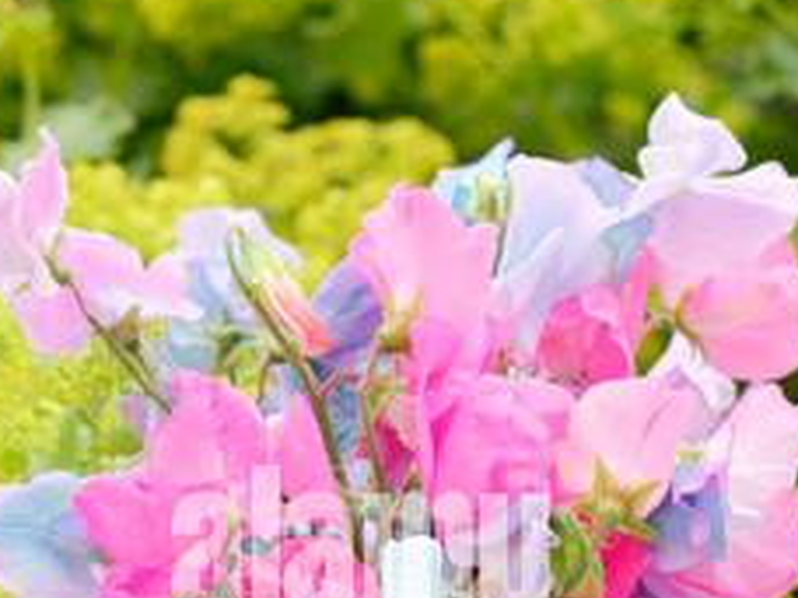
What's the range from the camera to the green stem seen at (x=309, y=396)?
A. 65.9 centimeters
B. 102.4 centimeters
C. 42.4 centimeters
B
Taking depth into account, what's the distance between the pink sweet pea flower seen at (x=176, y=501) and the sweet pea bouquet seen at (x=411, y=445)?
A. 6.7 centimeters
B. 4.1 centimeters
C. 17.7 centimeters
D. 10.9 centimeters
A
the depth at the sweet pea bouquet seen at (x=411, y=445)?
A. 103.2 centimeters
B. 54.4 centimeters
A
Check: the pink sweet pea flower seen at (x=176, y=501) nearer than 40 centimeters to camera?
A. Yes
B. No
B
What is the distance between the camera and the pale pink sweet pea flower seen at (x=54, y=257)?
A. 67.2 centimeters
B. 104.5 centimeters
C. 43.2 centimeters
B
Could you tell me how far apart the pale pink sweet pea flower seen at (x=54, y=257) and the green stem seen at (x=309, y=396) really are?
A. 7.9 centimeters
B. 4.4 centimeters
A
Please determine how far apart the spot at pixel (x=505, y=281) and the spot at pixel (x=523, y=278) are. [centimeters]
0.5 centimeters
Distance, the spot at pixel (x=152, y=568) to the spot at pixel (x=694, y=578)?
A. 29.6 centimeters
B. 14.2 centimeters
B
